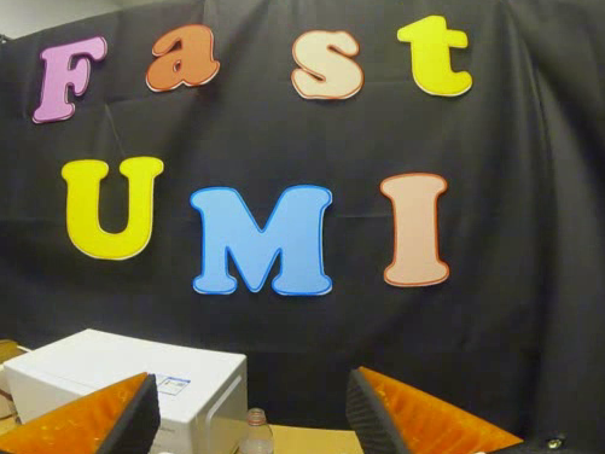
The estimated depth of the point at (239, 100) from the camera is 97.8 centimeters.
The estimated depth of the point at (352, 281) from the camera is 91.6 centimeters.
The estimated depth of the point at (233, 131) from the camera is 97.3 centimeters.
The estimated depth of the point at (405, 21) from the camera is 95.2 centimeters.
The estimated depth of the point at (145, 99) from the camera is 100.5 centimeters.
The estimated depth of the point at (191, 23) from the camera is 101.8 centimeters.
